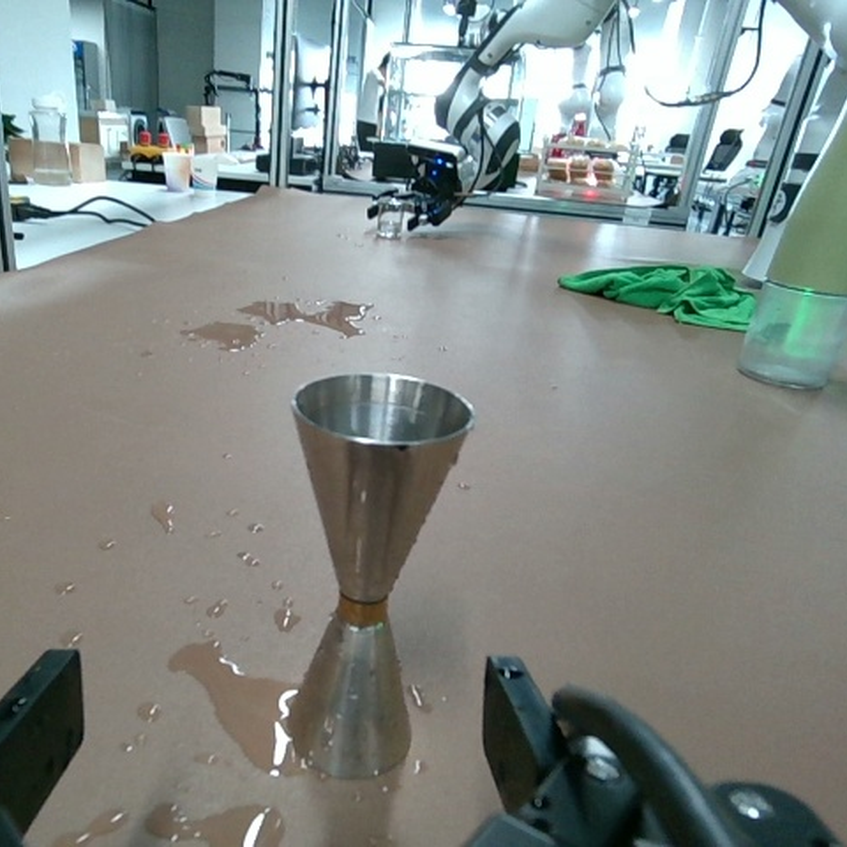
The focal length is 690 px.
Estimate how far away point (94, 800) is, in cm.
19.7
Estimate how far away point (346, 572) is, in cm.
19.0
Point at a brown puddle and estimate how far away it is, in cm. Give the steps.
Position in the image: (253, 706)
Endpoints: (223, 727), (276, 681)
Apparent size = sqrt((276 - 223)^2 + (727 - 681)^2) = 70 px
Actual size ≈ 2.5 cm
Depth = focal length * actual size / apparent size = 690 * 2.5 / 70 = 24.6 cm
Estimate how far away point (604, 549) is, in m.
0.337
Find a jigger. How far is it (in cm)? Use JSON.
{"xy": [366, 489], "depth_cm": 16.6}
